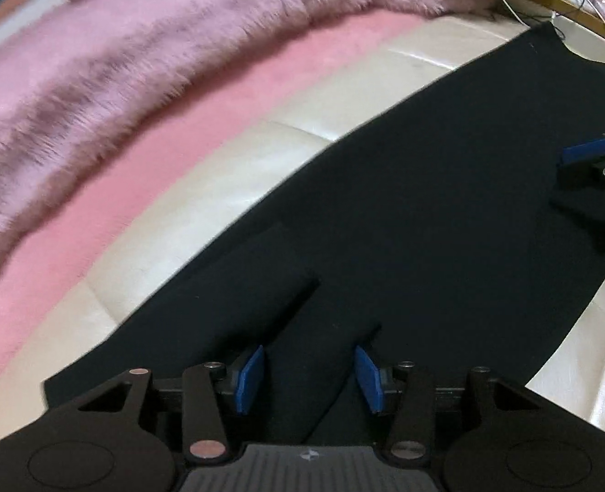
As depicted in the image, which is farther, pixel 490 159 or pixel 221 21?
pixel 221 21

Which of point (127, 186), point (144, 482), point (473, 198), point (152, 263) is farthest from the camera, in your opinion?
point (127, 186)

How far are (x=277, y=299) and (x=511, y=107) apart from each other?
0.293 m

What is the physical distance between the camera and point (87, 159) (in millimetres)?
282

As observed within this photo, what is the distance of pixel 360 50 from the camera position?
16.79 inches

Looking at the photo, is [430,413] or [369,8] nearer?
[430,413]

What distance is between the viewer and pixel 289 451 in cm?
5.7

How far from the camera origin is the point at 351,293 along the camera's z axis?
18.8 centimetres

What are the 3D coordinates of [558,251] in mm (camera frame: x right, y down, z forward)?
(177, 1, 187)

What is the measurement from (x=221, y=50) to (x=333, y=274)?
30.9 centimetres

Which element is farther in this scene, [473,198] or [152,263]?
[152,263]

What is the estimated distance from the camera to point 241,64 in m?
0.376

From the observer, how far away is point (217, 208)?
279mm

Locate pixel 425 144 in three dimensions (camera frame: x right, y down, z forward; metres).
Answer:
(0.096, -0.081, 0.249)

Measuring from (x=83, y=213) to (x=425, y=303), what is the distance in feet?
1.015

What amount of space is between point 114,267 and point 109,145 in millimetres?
130

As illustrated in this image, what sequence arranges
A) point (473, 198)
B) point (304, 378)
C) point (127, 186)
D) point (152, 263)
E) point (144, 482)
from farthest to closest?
point (127, 186), point (152, 263), point (473, 198), point (304, 378), point (144, 482)

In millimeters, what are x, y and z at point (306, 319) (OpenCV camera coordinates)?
(2, 39, 179)

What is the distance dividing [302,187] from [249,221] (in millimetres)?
46

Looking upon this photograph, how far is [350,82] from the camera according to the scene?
0.375 m

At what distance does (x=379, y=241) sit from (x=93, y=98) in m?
0.308

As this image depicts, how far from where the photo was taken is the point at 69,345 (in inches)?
8.64

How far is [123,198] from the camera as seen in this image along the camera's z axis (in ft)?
0.966
